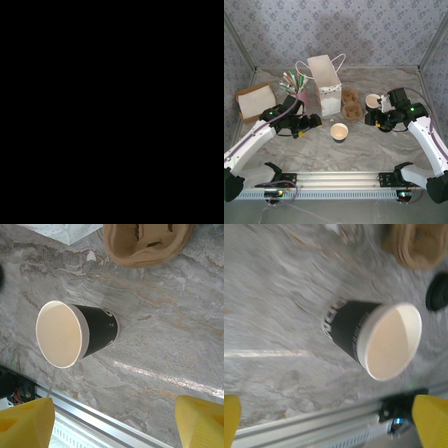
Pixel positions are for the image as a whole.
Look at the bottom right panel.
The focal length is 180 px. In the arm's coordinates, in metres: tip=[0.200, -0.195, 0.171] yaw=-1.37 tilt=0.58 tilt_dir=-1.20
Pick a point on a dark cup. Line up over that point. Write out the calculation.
Dark cup: pixel (373, 338)
Going straight down, the gripper lands at: (254, 327)
Gap right in the image ≈ 0.087 m
Gap up in the image ≈ 0.002 m
Image right, in the arm's axes = (cos(yaw), sin(yaw)) = (cos(-1.37), sin(-1.37)) = (0.199, -0.980)
Image up, in the arm's axes = (-sin(yaw), cos(yaw)) = (0.980, 0.199)
Move = gap right × image right + gap up × image up = 0.087 × (0.199, -0.980) + 0.002 × (0.980, 0.199) = (0.019, -0.085) m
Target = tip + move = (0.200, -0.195) + (0.019, -0.085) = (0.219, -0.280) m
Distance to move = √(0.019² + (-0.085)²) = 0.087 m
Lined up to begin with (within 0.02 m)? 0.087 ≥ 0.02, so no
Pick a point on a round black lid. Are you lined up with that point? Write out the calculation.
Round black lid: pixel (441, 291)
Going straight down, the gripper lands at: (254, 327)
Gap right in the image ≈ 0.376 m
Gap up in the image ≈ 0.021 m
Image right, in the arm's axes = (cos(yaw), sin(yaw)) = (cos(-1.37), sin(-1.37)) = (0.199, -0.980)
Image up, in the arm's axes = (-sin(yaw), cos(yaw)) = (0.980, 0.199)
Move = gap right × image right + gap up × image up = 0.376 × (0.199, -0.980) + 0.021 × (0.980, 0.199) = (0.095, -0.364) m
Target = tip + move = (0.200, -0.195) + (0.095, -0.364) = (0.295, -0.559) m
Distance to move = √(0.095² + (-0.364)²) = 0.376 m
Lined up (within 0.02 m)? 0.376 ≥ 0.02, so no
